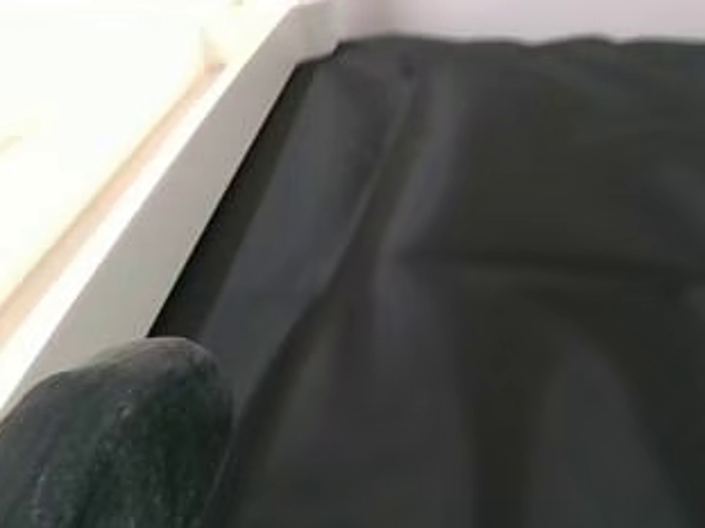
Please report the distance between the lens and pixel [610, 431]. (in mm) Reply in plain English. From where the picture was taken, pixel [610, 431] is about 238 mm away.
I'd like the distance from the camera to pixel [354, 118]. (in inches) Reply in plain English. Relative to the camera, pixel [354, 118] sits at a depth of 18.1 in.
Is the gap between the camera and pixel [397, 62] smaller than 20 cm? Nope.
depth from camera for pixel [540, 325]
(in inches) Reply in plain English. Relative to the camera, pixel [540, 325] sits at a depth of 11.2 in.
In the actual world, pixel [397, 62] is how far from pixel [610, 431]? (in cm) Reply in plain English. Going straight from pixel [397, 62] to pixel [610, 431] covers 34.7 cm.
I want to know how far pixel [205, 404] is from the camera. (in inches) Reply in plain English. In this image, the depth of pixel [205, 404] is roughly 3.7 in.
